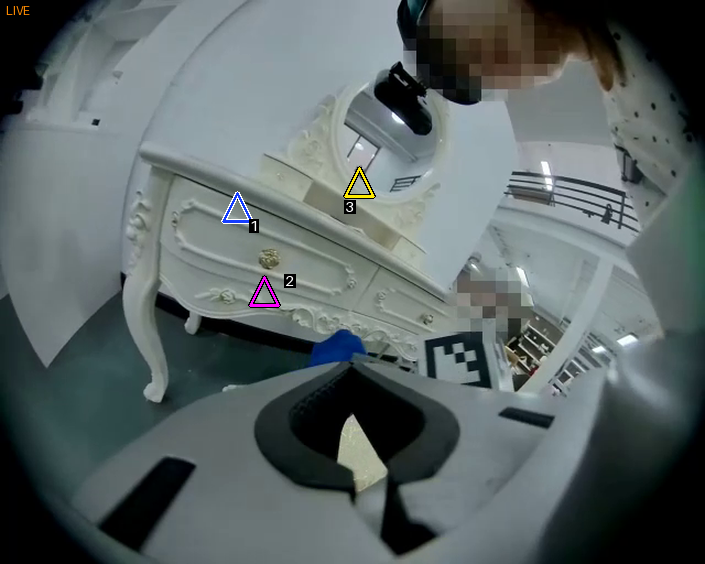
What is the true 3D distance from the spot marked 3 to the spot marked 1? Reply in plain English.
Going straight from the spot marked 3 to the spot marked 1 covers 20.3 inches.

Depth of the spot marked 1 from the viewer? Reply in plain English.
The camera is separated from the spot marked 1 by 7.5 inches.

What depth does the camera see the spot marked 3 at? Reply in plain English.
The camera sees the spot marked 3 at a depth of 22.9 inches.

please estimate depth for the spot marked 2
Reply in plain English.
The z-distance from the camera to the spot marked 2 is 10.7 inches.

